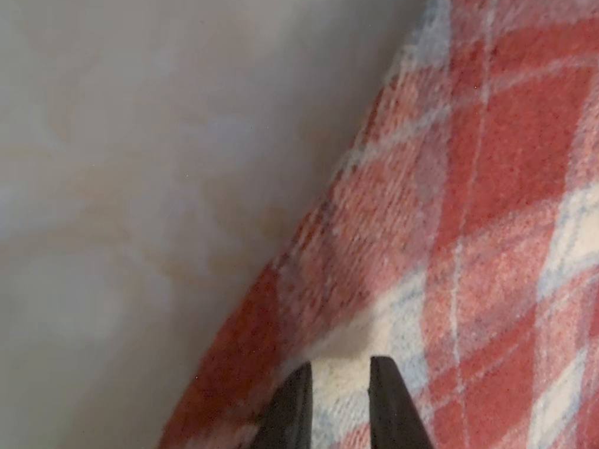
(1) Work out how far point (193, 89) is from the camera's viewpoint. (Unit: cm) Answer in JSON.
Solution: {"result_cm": 6.9}
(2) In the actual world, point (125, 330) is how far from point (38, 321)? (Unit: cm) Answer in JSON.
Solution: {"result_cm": 1.4}
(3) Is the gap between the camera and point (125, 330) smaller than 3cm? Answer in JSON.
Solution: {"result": false}
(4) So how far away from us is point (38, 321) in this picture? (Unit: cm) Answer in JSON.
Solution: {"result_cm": 7.2}
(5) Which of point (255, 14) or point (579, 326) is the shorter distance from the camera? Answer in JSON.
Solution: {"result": "point (255, 14)"}
